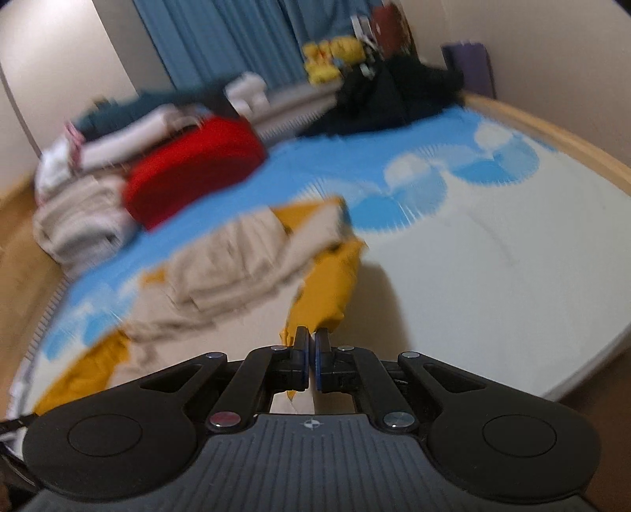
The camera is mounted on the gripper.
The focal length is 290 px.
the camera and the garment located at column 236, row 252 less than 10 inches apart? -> no
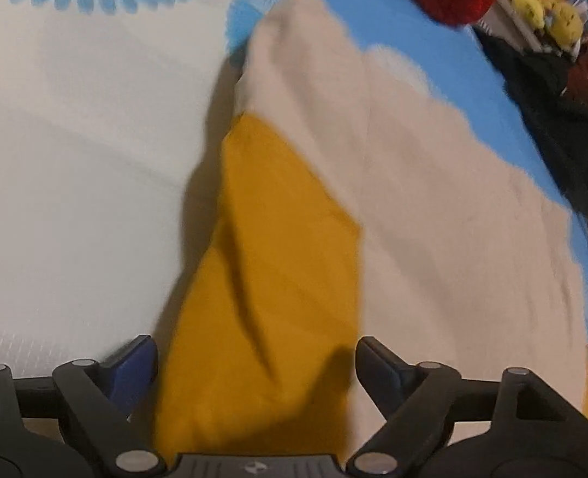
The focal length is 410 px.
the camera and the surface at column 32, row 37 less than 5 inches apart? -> no
